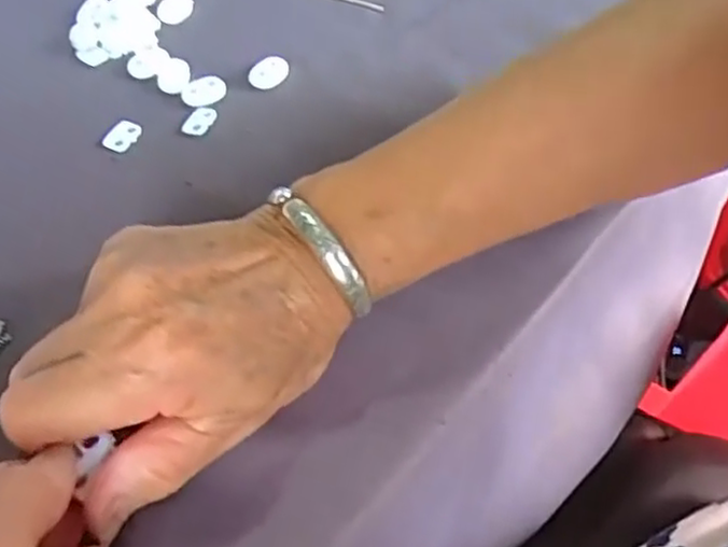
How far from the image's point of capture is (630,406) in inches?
14.83

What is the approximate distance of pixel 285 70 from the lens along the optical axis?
38.7 cm

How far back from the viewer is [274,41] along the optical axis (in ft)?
1.310

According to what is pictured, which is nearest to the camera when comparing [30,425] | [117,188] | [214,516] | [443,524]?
[30,425]

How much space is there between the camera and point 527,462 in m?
0.328

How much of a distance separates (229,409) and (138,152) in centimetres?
16.8

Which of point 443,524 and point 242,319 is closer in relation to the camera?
point 242,319

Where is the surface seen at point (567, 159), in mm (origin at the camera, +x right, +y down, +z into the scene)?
(76, -42, 279)

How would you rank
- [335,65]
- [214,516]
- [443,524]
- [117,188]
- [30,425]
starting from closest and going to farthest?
[30,425] < [214,516] < [443,524] < [117,188] < [335,65]

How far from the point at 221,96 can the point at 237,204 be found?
70mm

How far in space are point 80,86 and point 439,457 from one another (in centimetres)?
25.5

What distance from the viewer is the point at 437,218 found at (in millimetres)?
266

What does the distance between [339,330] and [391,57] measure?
0.642 ft

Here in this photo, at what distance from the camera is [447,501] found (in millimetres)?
287

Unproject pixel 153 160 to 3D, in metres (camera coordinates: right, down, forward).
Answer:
(-0.099, -0.053, 0.352)

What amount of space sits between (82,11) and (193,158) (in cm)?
12.9

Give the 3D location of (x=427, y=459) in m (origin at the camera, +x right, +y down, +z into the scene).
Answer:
(0.023, 0.068, 0.273)

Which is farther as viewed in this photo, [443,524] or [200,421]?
[443,524]

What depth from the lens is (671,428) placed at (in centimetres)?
40.5

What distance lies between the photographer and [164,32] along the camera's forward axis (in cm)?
40.4

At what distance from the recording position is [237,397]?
235 mm

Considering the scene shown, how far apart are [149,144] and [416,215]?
159mm

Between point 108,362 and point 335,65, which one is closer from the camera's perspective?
point 108,362
